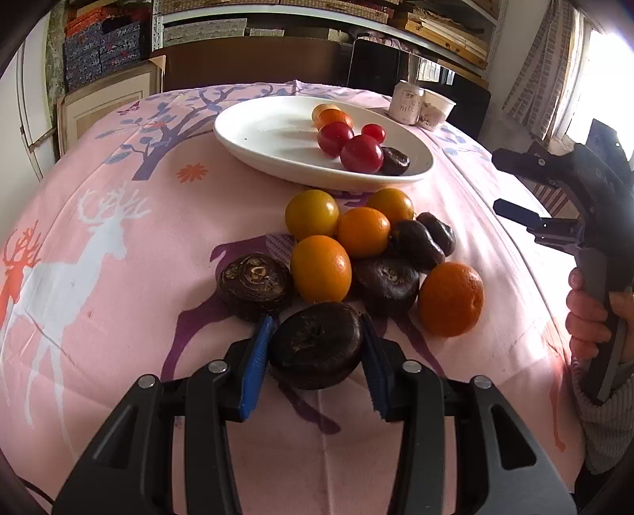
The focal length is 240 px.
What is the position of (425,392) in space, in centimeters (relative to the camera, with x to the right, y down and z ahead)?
(3.4, 4.1, 6.1)

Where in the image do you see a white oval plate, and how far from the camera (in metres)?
(269, 134), 0.266 metres

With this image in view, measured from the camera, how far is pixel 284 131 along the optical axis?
0.276 metres

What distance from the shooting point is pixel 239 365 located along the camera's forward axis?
7.9 centimetres

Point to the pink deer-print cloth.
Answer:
(99, 258)

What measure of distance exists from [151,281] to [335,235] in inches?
5.00

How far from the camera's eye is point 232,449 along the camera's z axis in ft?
0.281

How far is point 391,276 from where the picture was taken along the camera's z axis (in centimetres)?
14.2

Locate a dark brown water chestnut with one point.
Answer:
(317, 344)

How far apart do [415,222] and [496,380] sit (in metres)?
0.129

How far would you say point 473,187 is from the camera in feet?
0.949

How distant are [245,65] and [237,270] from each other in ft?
3.736

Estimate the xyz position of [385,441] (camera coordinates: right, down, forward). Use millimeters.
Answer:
(37, 93, 97)

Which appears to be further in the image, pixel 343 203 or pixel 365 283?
pixel 343 203

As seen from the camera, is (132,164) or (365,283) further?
(132,164)

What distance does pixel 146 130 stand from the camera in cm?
27.2

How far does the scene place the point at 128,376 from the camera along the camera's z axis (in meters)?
0.094

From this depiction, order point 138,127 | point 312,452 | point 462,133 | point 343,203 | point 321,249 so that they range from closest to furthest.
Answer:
point 312,452, point 321,249, point 343,203, point 138,127, point 462,133

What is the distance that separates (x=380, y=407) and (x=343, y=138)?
23.0 cm

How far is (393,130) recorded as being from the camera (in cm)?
30.4
